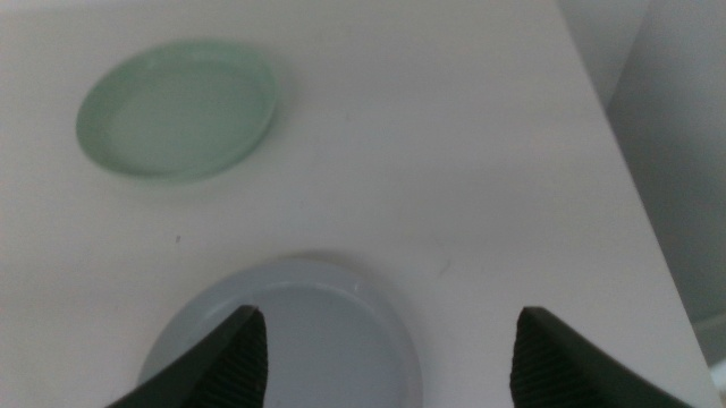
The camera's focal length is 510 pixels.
What lateral correction lines the TCP up with the grey bowl at (289, 333)?
60 mm to the left

How much more forward travel do the fingers need to be level with the grey bowl at (289, 333)?
213 mm

